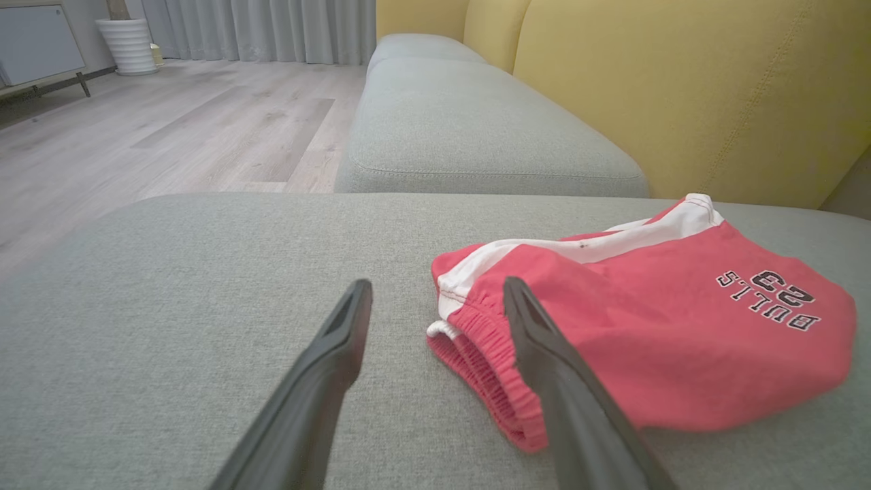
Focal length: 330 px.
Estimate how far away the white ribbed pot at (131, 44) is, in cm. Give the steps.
Real size ≈ 29.3 cm
Opposite edges: (109, 50), (150, 40)
Size in pixels = √((150 − 109)² + (50 − 40)²) = 42 px
Distance from the camera = focal length × real size / size in pixels = 330 × 29.3 / 42 = 230.2 cm
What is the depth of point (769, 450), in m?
0.160
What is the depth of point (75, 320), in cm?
20.6
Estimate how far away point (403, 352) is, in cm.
19.6
